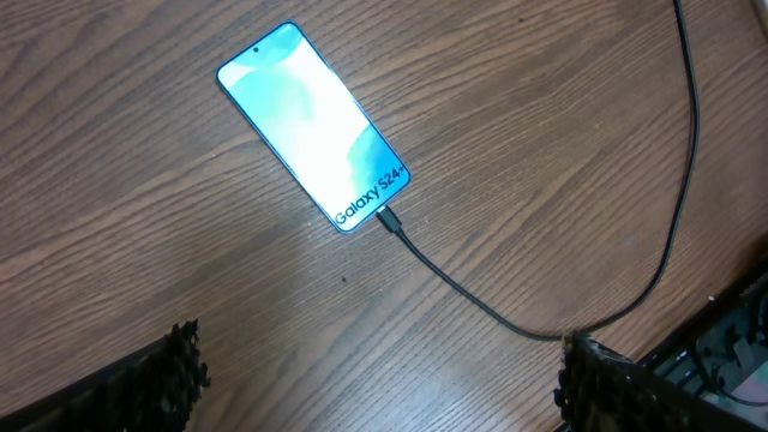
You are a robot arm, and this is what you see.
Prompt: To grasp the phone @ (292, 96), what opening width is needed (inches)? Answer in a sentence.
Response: Width-wise, the phone @ (292, 96) comes in at 3.0 inches.

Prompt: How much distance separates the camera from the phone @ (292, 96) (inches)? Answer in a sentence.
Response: Looking through the camera, the phone @ (292, 96) is about 11.8 inches away.

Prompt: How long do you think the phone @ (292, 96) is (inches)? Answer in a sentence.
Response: The estimated length of the phone @ (292, 96) is 6.2 inches.

